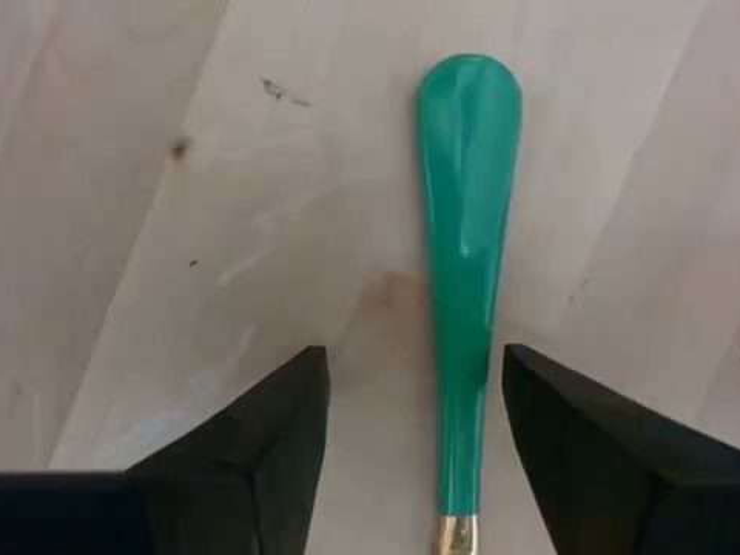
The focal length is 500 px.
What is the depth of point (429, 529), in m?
0.11
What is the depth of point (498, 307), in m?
0.11
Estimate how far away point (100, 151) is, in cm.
9.0
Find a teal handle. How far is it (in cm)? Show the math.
Position in the image: (470, 91)
Edge pixels: (469, 56), (469, 514)
Apparent size = 514 - 56 = 458 px
Real size: about 9.5 cm
Distance = focal length * real size / apparent size = 500 * 9.5 / 458 = 10.4 cm
